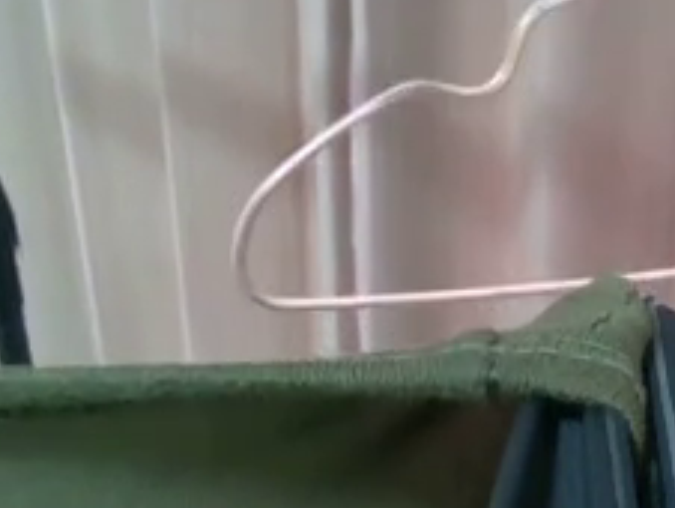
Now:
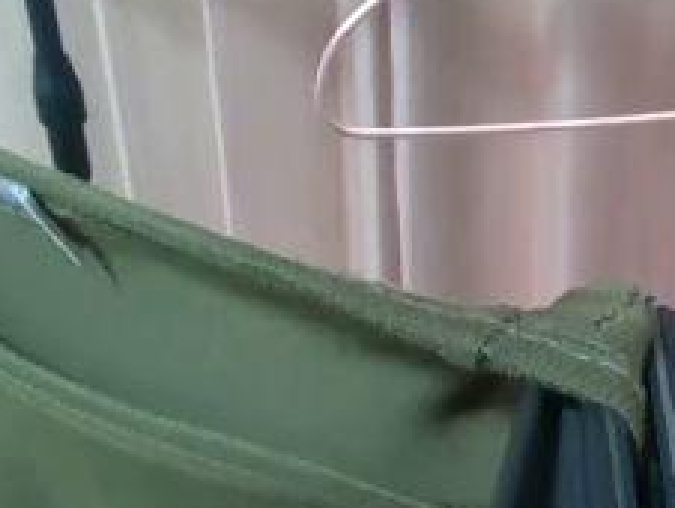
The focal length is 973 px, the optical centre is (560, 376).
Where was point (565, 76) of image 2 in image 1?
[540, 195]
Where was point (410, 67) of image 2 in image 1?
[372, 187]
